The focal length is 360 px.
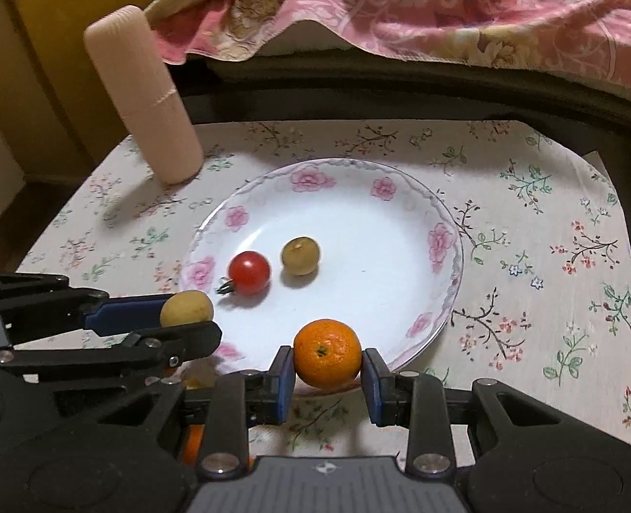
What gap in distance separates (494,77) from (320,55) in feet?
0.531

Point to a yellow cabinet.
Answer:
(32, 34)

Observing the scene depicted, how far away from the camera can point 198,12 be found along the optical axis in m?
0.303

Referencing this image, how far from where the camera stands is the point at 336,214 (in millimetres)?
264

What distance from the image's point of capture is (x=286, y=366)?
11.9cm

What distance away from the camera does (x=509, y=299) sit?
0.204 metres

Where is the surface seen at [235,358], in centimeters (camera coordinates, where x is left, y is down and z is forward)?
(4.5, 5.7, 19.5)

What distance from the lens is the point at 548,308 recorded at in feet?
0.631

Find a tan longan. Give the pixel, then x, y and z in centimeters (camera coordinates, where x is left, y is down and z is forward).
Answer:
(300, 254), at (0.9, -0.1, 22.5)

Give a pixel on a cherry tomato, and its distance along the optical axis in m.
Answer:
(249, 272), 0.222 m

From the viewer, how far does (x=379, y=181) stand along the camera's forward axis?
25.5cm

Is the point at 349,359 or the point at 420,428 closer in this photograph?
the point at 420,428

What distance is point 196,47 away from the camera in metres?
0.286

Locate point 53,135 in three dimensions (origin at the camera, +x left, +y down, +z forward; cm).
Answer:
(56.2, -26.7, 59.0)

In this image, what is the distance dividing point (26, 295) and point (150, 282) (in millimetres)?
152

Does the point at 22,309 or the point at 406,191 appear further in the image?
the point at 406,191

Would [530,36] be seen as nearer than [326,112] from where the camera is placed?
Yes

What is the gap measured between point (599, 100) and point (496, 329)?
23.6 centimetres

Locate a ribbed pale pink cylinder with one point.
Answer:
[142,94]

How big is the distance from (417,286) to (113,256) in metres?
0.264

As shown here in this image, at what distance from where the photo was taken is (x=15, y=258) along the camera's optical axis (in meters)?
0.775
